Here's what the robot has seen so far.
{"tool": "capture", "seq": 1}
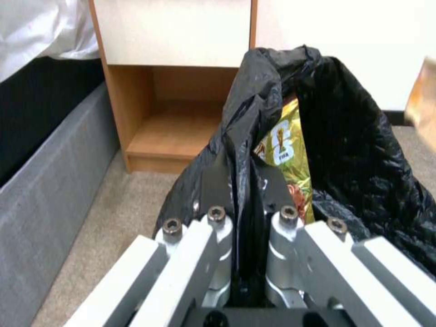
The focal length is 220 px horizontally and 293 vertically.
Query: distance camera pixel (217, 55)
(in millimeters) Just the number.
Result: 532
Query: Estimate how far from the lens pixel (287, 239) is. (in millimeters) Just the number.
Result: 88
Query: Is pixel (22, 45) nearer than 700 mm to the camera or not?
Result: Yes.
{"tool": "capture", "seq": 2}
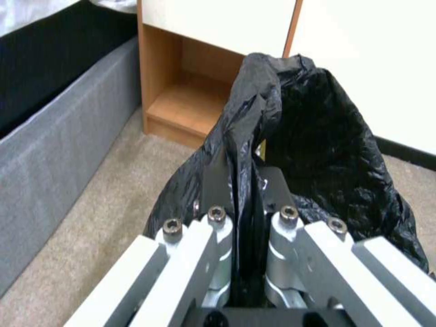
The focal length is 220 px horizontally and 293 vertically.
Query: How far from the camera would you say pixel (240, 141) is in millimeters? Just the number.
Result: 121
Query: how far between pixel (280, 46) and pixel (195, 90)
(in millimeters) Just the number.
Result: 395
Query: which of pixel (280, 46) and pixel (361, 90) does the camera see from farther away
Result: pixel (361, 90)
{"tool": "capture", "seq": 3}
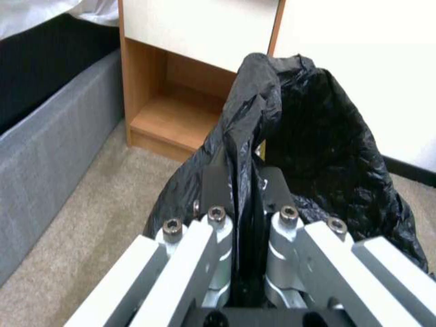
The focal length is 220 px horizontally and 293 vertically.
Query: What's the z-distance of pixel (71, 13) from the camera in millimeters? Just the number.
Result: 502
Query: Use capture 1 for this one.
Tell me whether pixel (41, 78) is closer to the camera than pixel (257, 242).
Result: No.
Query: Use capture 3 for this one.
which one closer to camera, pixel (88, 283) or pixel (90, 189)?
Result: pixel (88, 283)
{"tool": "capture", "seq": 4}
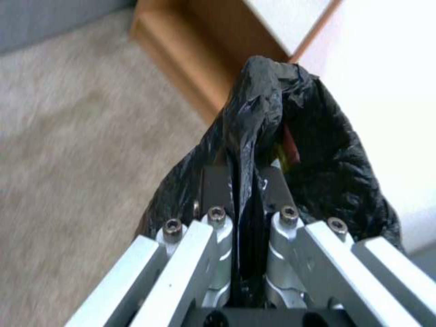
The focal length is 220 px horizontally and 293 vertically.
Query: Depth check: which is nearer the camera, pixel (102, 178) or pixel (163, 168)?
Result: pixel (102, 178)
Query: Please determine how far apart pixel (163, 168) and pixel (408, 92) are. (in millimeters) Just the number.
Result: 748
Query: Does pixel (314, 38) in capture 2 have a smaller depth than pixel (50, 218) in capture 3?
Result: No.
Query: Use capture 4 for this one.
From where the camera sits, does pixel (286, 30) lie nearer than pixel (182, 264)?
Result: No.
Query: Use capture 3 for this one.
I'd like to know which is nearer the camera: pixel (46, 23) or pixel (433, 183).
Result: pixel (46, 23)
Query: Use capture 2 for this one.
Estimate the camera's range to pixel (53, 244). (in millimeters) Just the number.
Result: 474
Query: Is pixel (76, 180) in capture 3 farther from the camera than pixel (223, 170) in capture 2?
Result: Yes.
